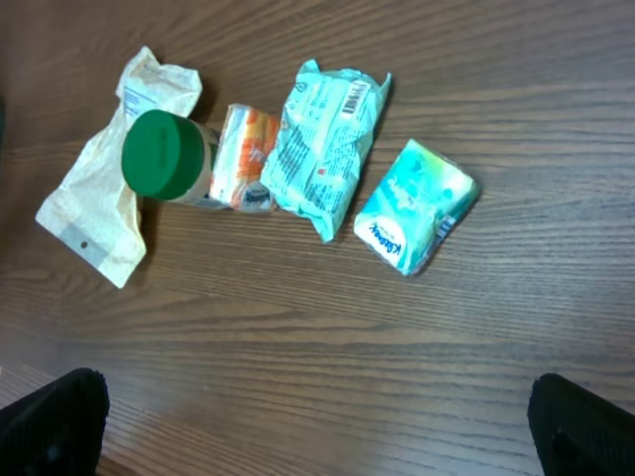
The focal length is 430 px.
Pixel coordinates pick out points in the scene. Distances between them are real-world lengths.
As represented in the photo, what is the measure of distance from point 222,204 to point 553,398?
309 millimetres

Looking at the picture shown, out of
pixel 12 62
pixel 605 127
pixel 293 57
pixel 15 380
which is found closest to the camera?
pixel 605 127

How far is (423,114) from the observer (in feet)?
0.993

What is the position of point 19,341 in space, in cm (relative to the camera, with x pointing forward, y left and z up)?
(55.7, 38.4, -13.4)

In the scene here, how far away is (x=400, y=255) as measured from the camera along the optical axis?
27.5 cm

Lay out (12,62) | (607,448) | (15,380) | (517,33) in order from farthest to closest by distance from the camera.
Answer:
(12,62) → (15,380) → (517,33) → (607,448)

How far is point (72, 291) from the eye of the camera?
1.659 ft

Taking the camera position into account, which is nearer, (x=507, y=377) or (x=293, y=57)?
(x=507, y=377)

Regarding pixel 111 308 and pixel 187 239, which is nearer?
pixel 187 239

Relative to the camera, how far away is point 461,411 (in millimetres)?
275

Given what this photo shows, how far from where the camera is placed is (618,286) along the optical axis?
0.236 metres

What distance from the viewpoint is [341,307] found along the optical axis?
0.324 m

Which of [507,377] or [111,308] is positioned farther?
[111,308]

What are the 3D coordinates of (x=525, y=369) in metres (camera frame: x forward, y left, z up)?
(0.257, -0.127, -0.080)

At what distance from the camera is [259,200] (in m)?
0.343

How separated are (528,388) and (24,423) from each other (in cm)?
26.1

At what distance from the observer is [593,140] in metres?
0.248

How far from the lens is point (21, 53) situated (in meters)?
0.614

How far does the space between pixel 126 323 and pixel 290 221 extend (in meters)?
0.227

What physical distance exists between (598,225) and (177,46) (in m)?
0.413

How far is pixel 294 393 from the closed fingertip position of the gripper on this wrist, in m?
0.261

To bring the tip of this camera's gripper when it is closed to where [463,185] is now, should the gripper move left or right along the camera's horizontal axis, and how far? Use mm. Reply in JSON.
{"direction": "right", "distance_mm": 87}

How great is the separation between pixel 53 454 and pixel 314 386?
0.871 ft

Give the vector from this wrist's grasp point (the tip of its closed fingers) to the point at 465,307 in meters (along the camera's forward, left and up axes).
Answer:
(0.183, -0.094, -0.011)

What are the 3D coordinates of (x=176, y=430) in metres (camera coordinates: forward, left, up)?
(0.402, 0.131, -0.179)

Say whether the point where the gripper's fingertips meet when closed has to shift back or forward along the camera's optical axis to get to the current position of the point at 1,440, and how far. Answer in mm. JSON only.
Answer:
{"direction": "back", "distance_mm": 28}

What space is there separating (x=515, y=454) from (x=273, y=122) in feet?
0.923
